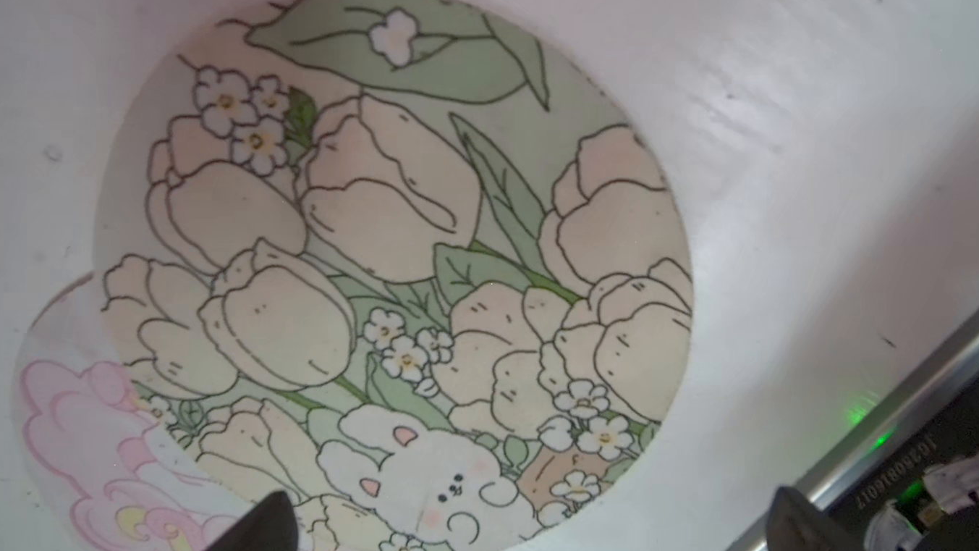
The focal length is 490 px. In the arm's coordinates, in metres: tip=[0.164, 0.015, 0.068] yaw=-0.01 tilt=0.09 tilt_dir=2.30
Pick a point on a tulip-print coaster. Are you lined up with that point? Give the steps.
Tulip-print coaster: pixel (391, 257)
Going straight down, the gripper lands at: (557, 338)
Error right in the picture ~ -0.049 m
Error up in the picture ~ 0.025 m
Picture right, in the arm's axes = (cos(yaw), sin(yaw)) = (cos(-0.01), sin(-0.01)) = (1.000, -0.010)
Picture up, in the arm's axes = (-sin(yaw), cos(yaw)) = (0.010, 1.000)
Move = error right * picture right + error up * picture up = -0.049 * (1.000, -0.010) + 0.025 * (0.010, 1.000) = (-0.049, 0.025) m
Target = tip + move = (0.164, 0.015) + (-0.049, 0.025) = (0.115, 0.040) m
Distance to move = sqrt((-0.049)**2 + 0.025**2) = 0.055 m
Lined up (within 0.02 m)? 0.055 >= 0.02, so no
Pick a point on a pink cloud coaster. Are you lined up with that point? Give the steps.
Pink cloud coaster: pixel (90, 445)
Going straight down, the gripper lands at: (557, 338)
Error right in the picture ~ -0.172 m
Error up in the picture ~ -0.053 m
Picture right, in the arm's axes = (cos(yaw), sin(yaw)) = (cos(-0.01), sin(-0.01)) = (1.000, -0.010)
Picture up, in the arm's axes = (-sin(yaw), cos(yaw)) = (0.010, 1.000)
Move = error right * picture right + error up * picture up = -0.172 * (1.000, -0.010) + (-0.053) * (0.010, 1.000) = (-0.173, -0.051) m
Target = tip + move = (0.164, 0.015) + (-0.173, -0.051) = (-0.009, -0.036) m
Distance to move = sqrt((-0.173)**2 + (-0.051)**2) = 0.180 m
Lined up (within 0.02 m)? 0.180 >= 0.02, so no
